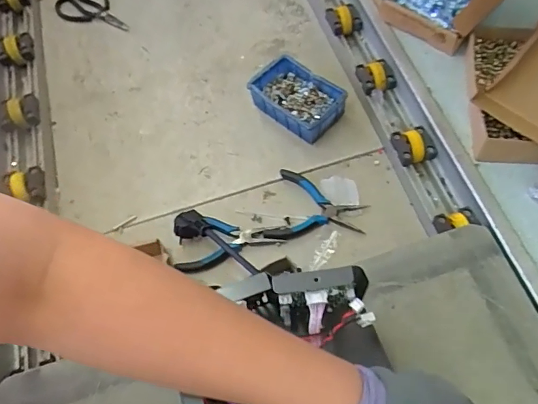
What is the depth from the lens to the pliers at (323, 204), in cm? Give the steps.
Edge pixels: (266, 232), (365, 232)
True size parallel to the image plane ≈ 14.6 cm
Size in pixels = 365 − 266 = 99 px
Focal length ≈ 450 px
Distance from the camera = focal length × true size ÷ size in pixels = 450 × 14.6 ÷ 99 = 66.4 cm
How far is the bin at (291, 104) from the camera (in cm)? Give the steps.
Edge pixels: (259, 71), (335, 122)
True size parallel to the image plane ≈ 15.0 cm
Size in pixels = √((335 − 259)² + (122 − 71)²) = 92 px
Distance from the camera = focal length × true size ÷ size in pixels = 450 × 15.0 ÷ 92 = 73.4 cm
